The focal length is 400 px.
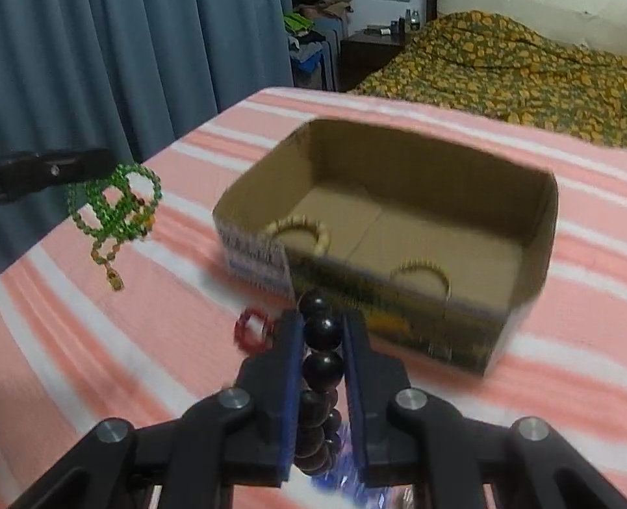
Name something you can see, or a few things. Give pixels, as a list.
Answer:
- black bead bracelet (321,371)
- red bracelet (253,325)
- open cardboard box (536,215)

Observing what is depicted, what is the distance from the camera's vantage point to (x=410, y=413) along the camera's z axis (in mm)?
74

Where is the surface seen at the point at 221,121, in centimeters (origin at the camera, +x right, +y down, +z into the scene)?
(-17.5, -24.8, 71.1)

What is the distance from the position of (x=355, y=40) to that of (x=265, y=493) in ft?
8.00

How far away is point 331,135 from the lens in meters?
0.47

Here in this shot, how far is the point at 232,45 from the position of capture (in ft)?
5.58

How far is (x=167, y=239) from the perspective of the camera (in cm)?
46.7

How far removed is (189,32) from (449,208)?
1585mm

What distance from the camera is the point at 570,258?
383 mm

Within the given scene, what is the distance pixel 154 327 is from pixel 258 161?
207 millimetres

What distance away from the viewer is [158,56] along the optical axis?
144.9 cm

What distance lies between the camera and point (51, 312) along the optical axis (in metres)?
0.39

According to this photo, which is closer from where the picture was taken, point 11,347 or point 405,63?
point 11,347

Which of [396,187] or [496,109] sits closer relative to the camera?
[396,187]

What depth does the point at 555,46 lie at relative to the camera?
1561 mm

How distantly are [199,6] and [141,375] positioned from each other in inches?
68.20

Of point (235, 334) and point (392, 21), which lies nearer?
point (235, 334)

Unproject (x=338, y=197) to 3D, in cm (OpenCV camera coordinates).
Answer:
(3.2, -7.1, 49.4)
